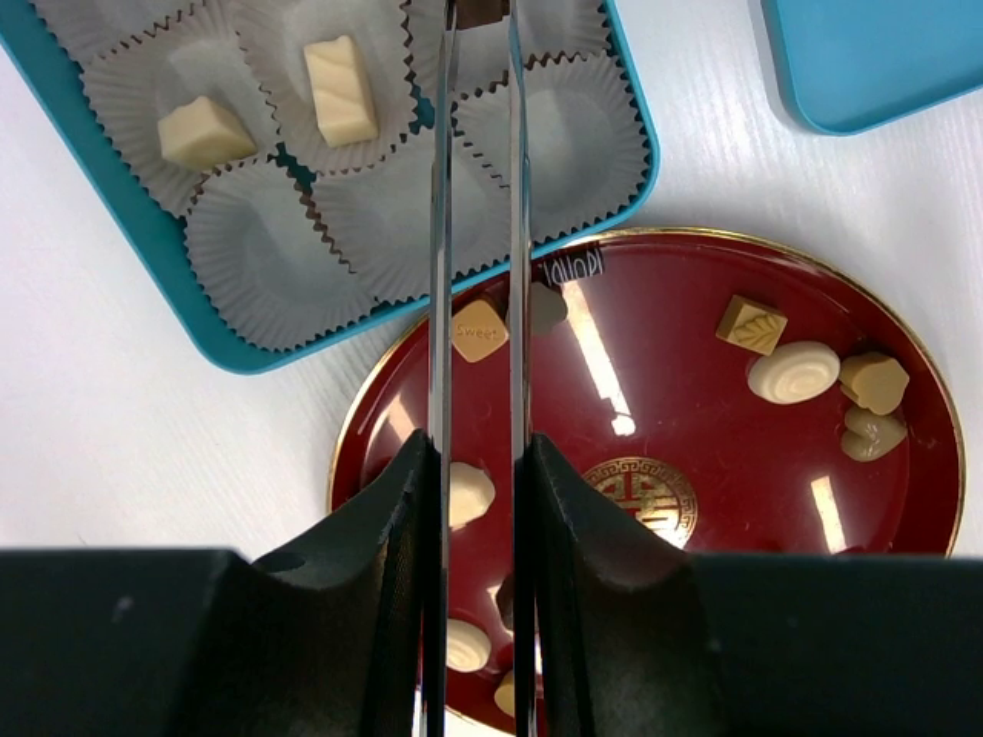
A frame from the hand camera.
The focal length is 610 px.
lens-to-teal tray seen at (155,234) distance: 23.0 centimeters
less depth (the cream cube seen at (203,137) vs the tweezers): The tweezers
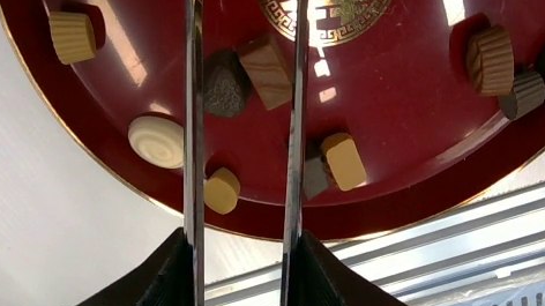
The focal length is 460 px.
lens-to-brown cube seen at (262,58) distance: 22.3 centimeters
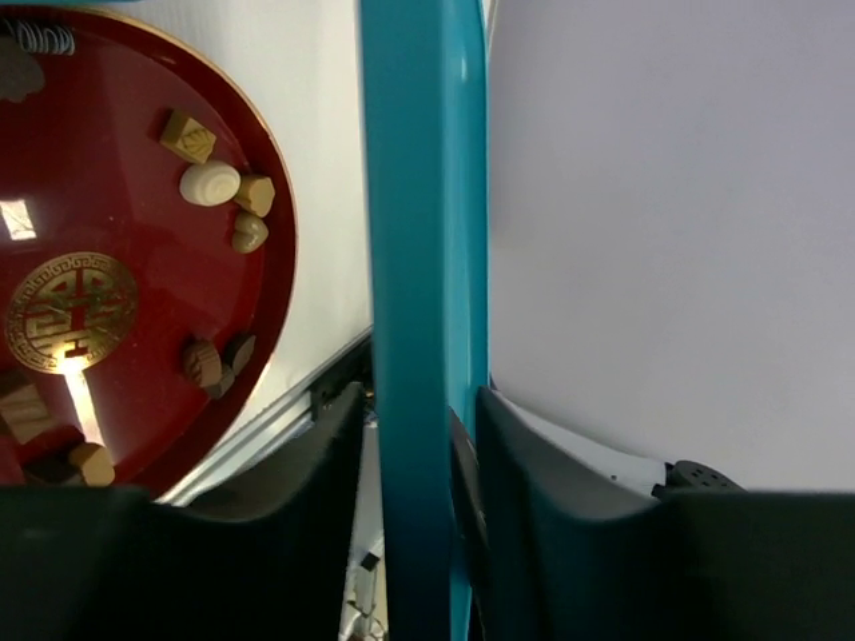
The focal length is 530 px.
lens-to-gold emblem seen at (72,310) distance: 28.0 centimeters
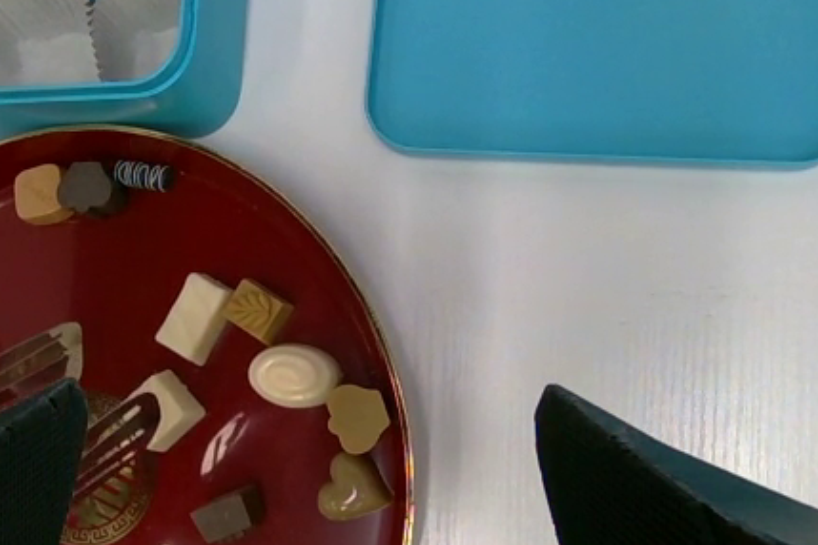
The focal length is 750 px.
lens-to-teal tray seen at (668,10) distance: 29.6 centimeters
